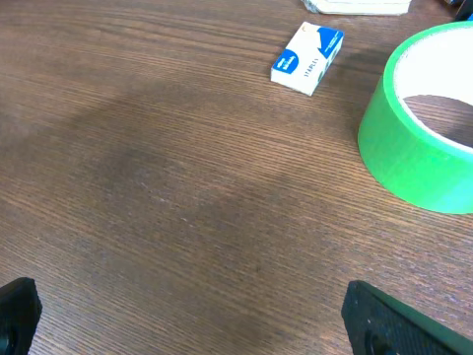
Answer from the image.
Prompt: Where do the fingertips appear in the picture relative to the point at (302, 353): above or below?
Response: above

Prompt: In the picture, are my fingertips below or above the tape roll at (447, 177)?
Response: below

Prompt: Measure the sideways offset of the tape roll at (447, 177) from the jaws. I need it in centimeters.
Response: right by 12.1 centimeters

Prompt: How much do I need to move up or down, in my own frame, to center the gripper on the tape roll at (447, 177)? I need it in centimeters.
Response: up by 0.9 centimeters

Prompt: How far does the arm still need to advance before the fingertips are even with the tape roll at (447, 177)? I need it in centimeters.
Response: about 6.5 centimeters

